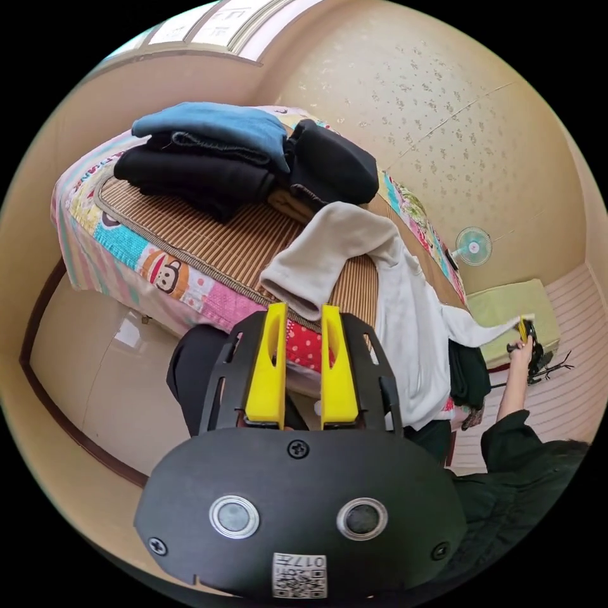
Question: How far is the point at (423, 179) from me, looking through this camera (mm)? A rough figure will do.
Answer: 1084

Question: Looking at this photo, is the point at (267, 446) or the point at (223, 311) farther from where the picture was taken?
Answer: point at (223, 311)

Question: Work out how much farther the point at (436, 441) lies from the camera than the point at (154, 280) does. Use mm. A rough figure will do.
Answer: 253

Question: Looking at this photo, what's the depth of the point at (441, 175) (mm)? A rough figure will do.
Answer: 977

Question: Find the depth of the point at (296, 340). Use mm. A rough figure will do.
Answer: 255

Question: Straight-line distance, the point at (441, 175) to the point at (296, 340) (mm)? A rough figure will do.
Answer: 1809

